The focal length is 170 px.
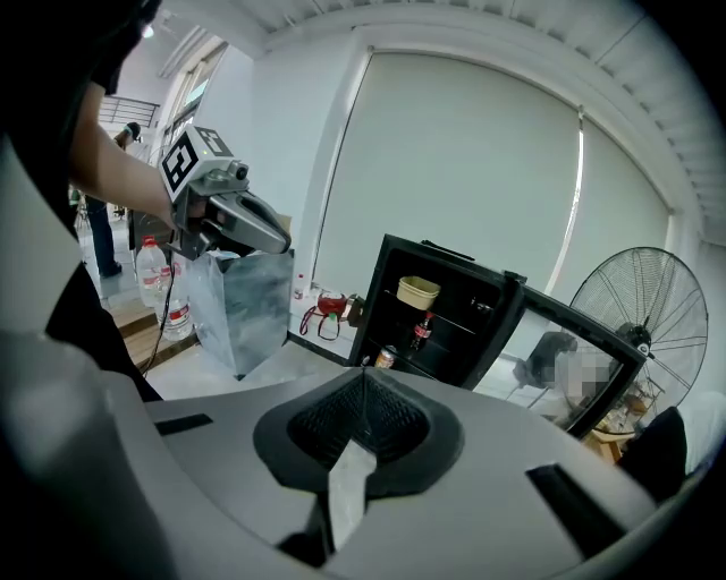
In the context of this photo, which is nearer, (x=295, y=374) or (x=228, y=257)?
(x=228, y=257)

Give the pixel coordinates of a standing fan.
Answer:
[648, 316]

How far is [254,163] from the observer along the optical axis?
3.603ft

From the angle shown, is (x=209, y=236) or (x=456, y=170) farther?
(x=456, y=170)

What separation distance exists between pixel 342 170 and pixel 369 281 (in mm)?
895

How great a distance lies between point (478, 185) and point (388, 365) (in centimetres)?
125.1

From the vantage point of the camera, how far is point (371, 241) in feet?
4.048

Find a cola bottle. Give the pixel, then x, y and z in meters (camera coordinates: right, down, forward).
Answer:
(422, 331), at (0.218, 0.172, 0.615)

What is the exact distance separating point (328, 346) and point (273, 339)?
0.422m

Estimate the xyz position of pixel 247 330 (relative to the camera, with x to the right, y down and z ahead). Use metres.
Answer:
(-0.704, 0.268, 0.900)

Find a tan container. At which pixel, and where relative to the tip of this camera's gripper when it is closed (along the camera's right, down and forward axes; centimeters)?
[418, 292], offset (16.2, -3.3, 37.7)

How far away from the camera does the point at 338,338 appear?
4.018 feet

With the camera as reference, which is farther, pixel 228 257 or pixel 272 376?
pixel 272 376

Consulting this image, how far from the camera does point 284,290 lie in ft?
3.789

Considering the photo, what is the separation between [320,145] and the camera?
3.145 ft

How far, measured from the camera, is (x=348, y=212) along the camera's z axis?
4.037 feet

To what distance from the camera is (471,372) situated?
360 mm

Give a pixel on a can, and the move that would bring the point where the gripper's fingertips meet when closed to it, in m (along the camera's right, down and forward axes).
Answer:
[386, 358], offset (0.092, 0.235, 0.536)

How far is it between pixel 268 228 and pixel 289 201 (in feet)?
3.717

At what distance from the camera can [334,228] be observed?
4.257 feet

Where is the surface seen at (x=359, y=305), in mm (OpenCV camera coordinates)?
(-39, 136, 1183)
